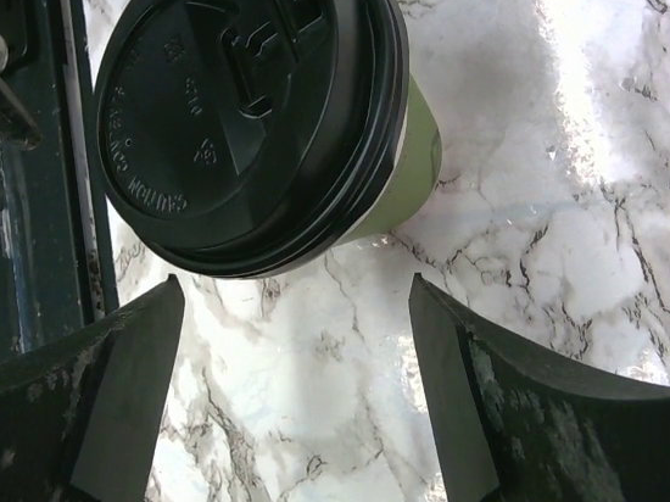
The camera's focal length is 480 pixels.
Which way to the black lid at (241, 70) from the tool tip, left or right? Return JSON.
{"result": "left"}
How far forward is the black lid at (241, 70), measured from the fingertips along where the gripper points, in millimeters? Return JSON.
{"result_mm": 18}
